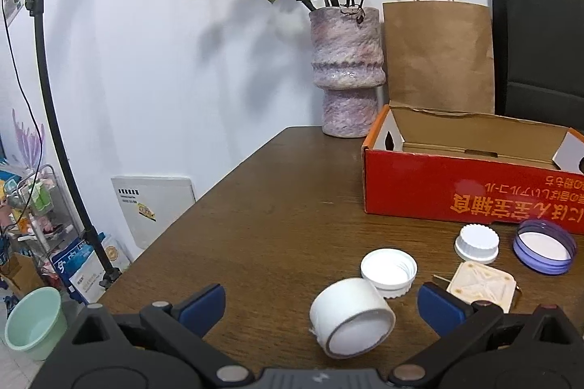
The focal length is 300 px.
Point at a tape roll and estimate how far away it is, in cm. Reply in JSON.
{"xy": [351, 318], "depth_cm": 14.8}
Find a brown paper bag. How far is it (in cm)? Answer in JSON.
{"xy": [439, 44], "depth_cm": 45.1}
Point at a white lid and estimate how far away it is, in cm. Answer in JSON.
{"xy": [477, 241], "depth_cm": 23.0}
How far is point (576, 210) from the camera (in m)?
0.23
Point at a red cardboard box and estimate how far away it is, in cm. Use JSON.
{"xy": [430, 164], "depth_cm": 25.8}
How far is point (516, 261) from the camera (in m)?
0.22
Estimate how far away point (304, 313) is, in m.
0.20
